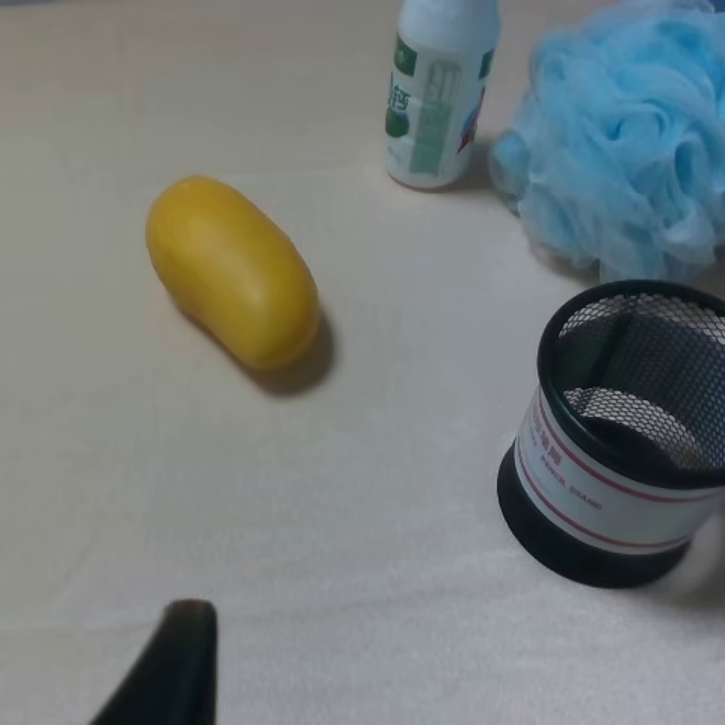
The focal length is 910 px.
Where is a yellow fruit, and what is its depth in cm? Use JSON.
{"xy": [230, 268], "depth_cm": 41.4}
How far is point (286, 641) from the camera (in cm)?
36.6
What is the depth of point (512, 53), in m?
0.58
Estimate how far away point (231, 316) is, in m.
0.41
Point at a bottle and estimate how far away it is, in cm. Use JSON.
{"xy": [447, 38], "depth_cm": 44.1}
